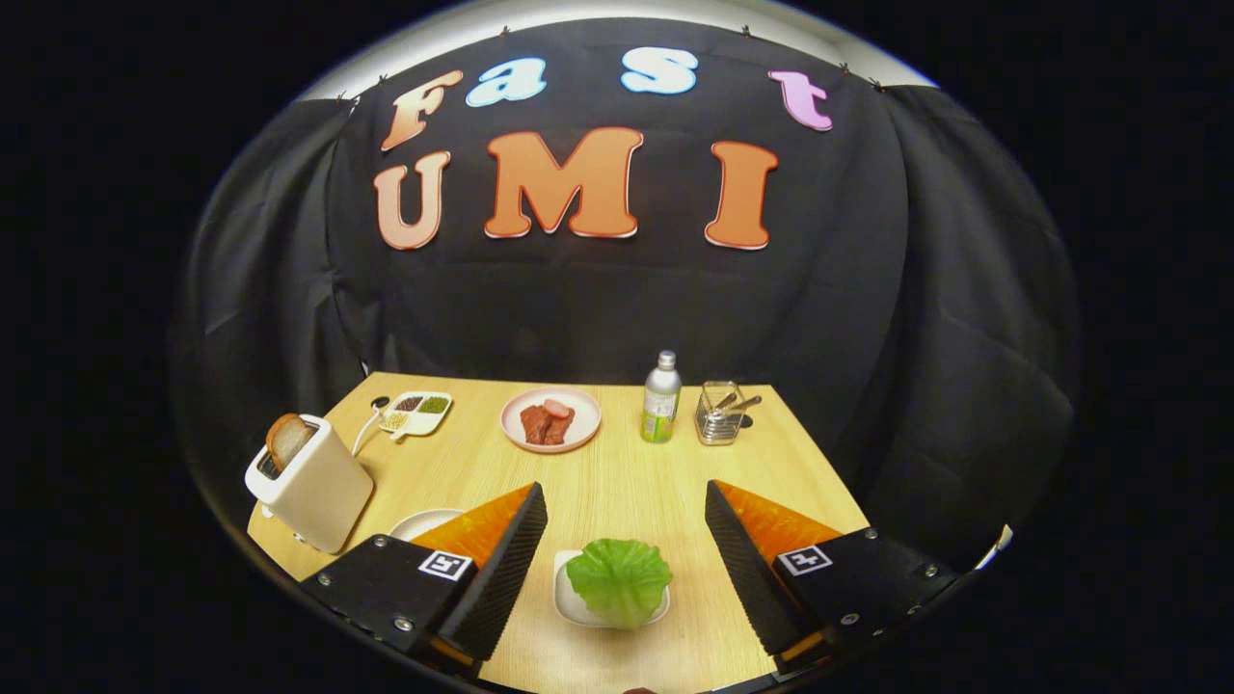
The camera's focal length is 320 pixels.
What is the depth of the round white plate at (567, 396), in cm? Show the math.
True size ≈ 21.2 cm
Edges: (499, 419), (600, 419)
Size in pixels = 600 − 499 = 101 px
Depth = focal length × true size / size in pixels = 320 × 21.2 / 101 = 67.2 cm
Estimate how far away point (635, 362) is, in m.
0.833
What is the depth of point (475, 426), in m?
0.609
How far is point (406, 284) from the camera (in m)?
0.788
